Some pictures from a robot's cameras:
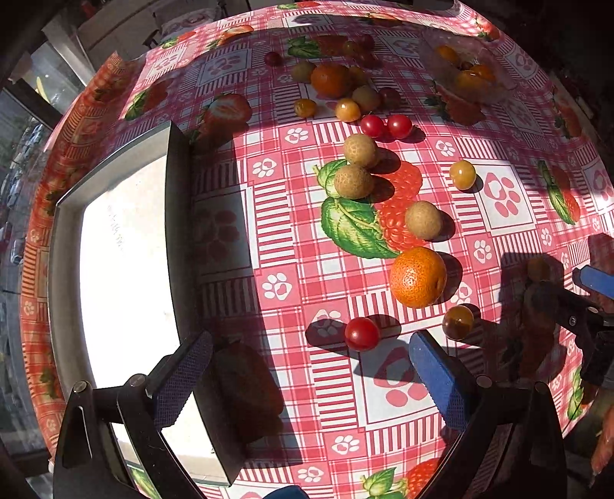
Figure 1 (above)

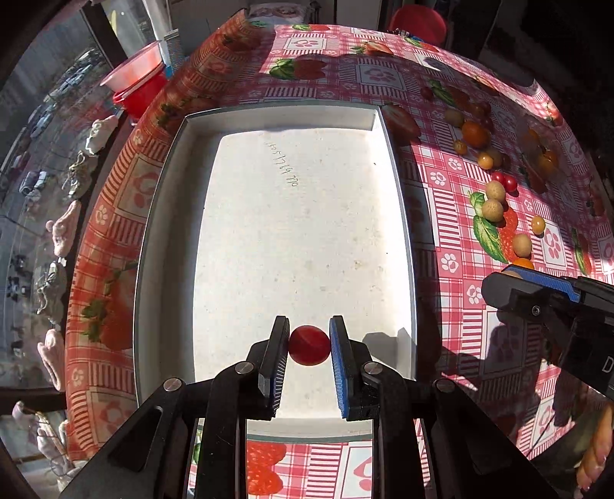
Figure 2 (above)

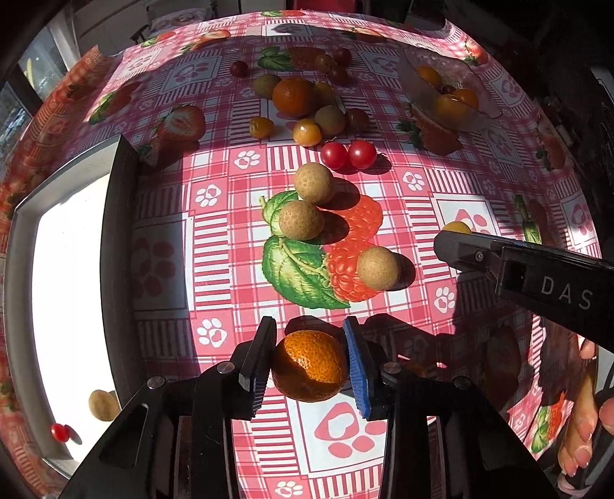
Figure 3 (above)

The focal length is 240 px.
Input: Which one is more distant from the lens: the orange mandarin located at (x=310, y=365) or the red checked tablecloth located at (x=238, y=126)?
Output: red checked tablecloth
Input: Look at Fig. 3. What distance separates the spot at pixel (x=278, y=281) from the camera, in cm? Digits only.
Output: 14.3
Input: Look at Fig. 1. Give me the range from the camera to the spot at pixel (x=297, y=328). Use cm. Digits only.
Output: 15.1
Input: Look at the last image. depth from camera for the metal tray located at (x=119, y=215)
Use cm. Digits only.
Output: 12.6
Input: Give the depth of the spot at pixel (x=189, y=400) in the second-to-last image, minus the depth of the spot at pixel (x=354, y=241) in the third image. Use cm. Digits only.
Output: -9.1
